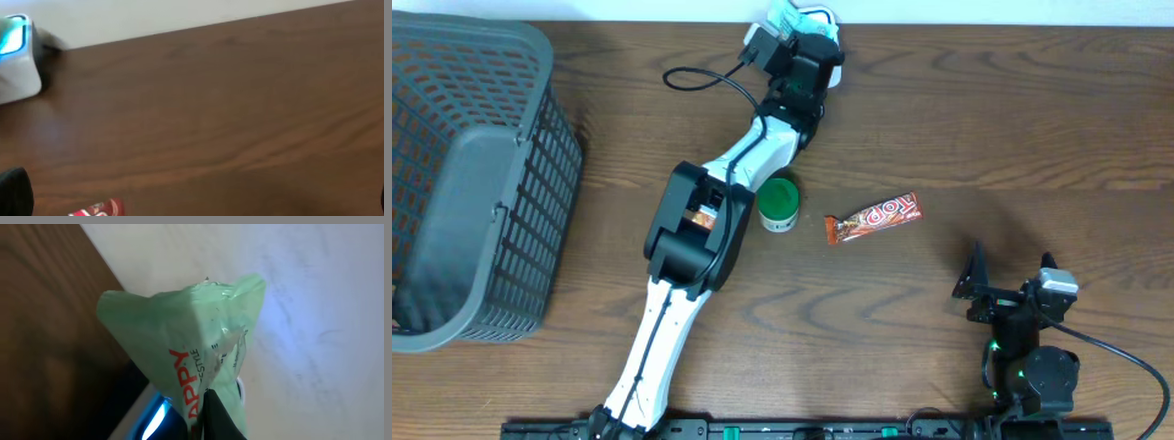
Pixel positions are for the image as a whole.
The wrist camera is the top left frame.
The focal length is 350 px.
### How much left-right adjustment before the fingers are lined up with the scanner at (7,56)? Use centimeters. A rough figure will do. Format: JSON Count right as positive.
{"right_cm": -26}

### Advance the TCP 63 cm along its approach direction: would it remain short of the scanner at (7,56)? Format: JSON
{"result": false}

